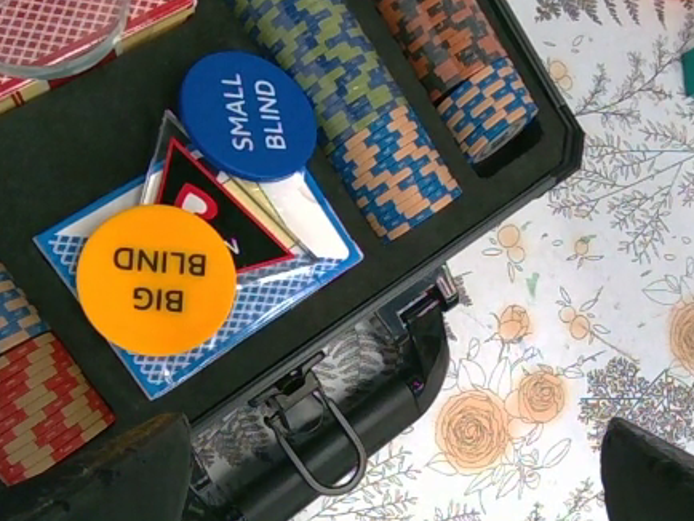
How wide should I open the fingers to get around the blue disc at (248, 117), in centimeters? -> 4.8 cm.
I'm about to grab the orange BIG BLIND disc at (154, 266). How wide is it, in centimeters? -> 4.8 cm.
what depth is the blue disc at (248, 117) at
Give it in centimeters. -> 23.5 cm.
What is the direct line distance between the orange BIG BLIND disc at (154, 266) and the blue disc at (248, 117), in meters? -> 0.061 m.
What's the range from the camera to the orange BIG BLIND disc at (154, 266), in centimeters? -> 21.8 cm.
